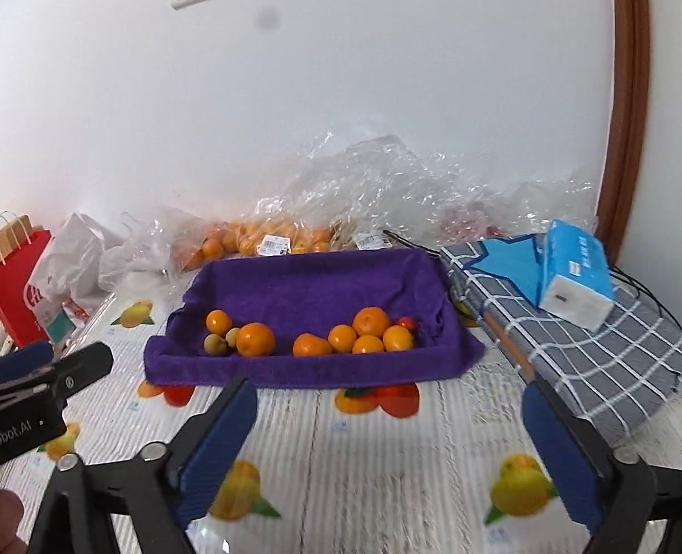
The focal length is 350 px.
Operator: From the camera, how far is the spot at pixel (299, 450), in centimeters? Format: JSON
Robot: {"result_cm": 28.3}
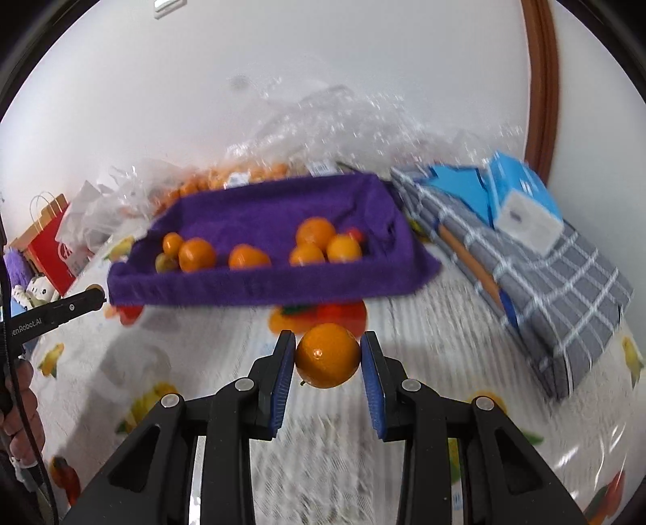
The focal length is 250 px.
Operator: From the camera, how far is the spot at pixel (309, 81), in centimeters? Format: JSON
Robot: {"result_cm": 37.3}
